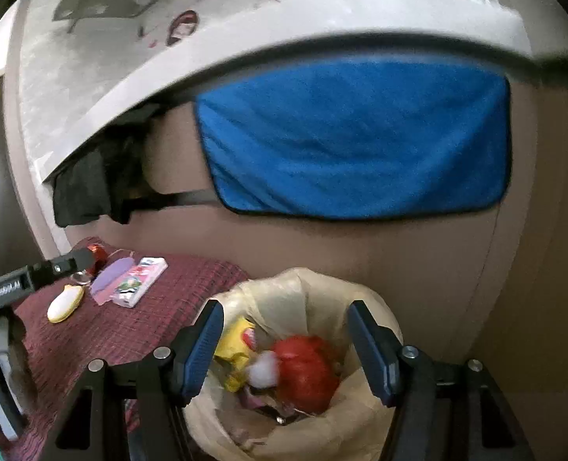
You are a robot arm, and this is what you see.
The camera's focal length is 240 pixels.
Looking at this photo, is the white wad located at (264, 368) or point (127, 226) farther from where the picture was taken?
Point (127, 226) sits farther back.
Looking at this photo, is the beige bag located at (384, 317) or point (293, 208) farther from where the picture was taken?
Point (293, 208) sits farther back.
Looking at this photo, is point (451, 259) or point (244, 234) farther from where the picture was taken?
Point (244, 234) sits farther back.
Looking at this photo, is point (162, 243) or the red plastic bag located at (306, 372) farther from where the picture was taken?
Point (162, 243) sits farther back.
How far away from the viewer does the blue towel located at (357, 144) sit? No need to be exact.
The blue towel located at (357, 144) sits about 218 mm away.
